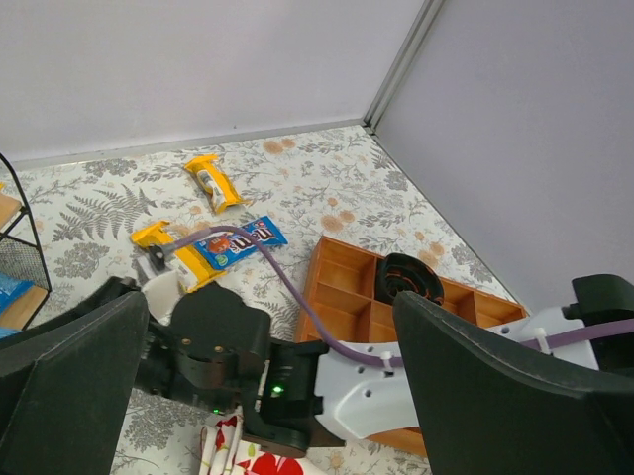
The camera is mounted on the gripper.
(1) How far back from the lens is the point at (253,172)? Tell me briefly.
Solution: Approximately 76.3cm.
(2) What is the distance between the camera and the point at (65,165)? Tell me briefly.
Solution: The depth is 62.8cm.
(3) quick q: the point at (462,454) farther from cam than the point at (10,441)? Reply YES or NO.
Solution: YES
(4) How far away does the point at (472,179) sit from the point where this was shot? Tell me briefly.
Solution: Looks like 88.1cm.
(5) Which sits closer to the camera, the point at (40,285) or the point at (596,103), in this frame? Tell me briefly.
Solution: It looks like the point at (40,285) is nearer.
